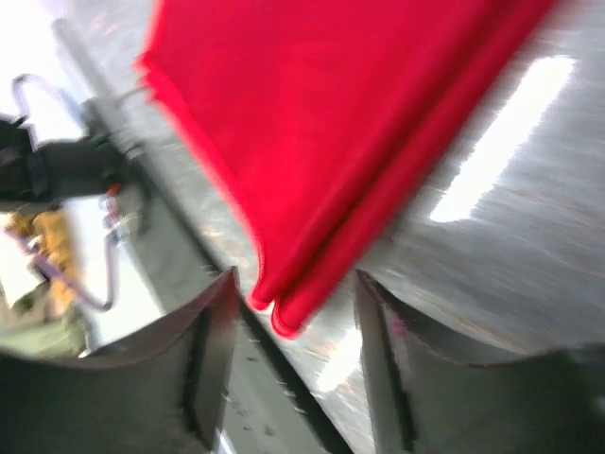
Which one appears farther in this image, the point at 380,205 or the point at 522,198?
the point at 380,205

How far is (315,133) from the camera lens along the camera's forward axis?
174 millimetres

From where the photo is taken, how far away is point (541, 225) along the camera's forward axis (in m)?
0.112

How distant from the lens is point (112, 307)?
0.539 meters

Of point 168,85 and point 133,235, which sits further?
point 133,235

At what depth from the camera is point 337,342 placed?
0.190 m

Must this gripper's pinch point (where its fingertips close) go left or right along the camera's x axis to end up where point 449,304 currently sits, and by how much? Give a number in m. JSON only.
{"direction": "right", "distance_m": 0.058}

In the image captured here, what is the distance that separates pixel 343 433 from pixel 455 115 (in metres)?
0.169

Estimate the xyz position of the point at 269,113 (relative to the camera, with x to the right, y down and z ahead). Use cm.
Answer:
(-1.6, -6.1, 19.7)

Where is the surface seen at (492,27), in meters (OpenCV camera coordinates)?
(0.057, -0.060, 0.110)

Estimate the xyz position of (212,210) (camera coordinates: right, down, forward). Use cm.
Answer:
(-6.4, -1.3, 26.7)

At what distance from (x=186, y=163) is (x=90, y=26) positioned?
0.261 meters

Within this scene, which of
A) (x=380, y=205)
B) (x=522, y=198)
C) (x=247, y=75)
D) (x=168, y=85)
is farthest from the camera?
(x=168, y=85)

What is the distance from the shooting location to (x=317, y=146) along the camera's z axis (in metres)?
0.174

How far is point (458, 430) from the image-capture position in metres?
0.061

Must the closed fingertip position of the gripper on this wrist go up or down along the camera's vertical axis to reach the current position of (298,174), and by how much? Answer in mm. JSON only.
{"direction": "up", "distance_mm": 48}

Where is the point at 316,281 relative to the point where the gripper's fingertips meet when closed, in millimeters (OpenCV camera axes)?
(9, 3, 16)

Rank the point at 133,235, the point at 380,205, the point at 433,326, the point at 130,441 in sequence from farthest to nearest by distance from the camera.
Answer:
the point at 133,235 → the point at 380,205 → the point at 433,326 → the point at 130,441

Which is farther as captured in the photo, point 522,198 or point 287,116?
point 287,116

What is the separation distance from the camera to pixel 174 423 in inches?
3.02

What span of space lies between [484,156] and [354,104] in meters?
0.058

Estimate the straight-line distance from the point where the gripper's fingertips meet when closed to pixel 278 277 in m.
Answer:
0.028

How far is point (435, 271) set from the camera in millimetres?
142

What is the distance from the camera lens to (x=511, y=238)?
0.391ft

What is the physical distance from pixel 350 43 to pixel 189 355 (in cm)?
13.1

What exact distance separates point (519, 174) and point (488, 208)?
0.015 m

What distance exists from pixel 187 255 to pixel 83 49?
32.3cm
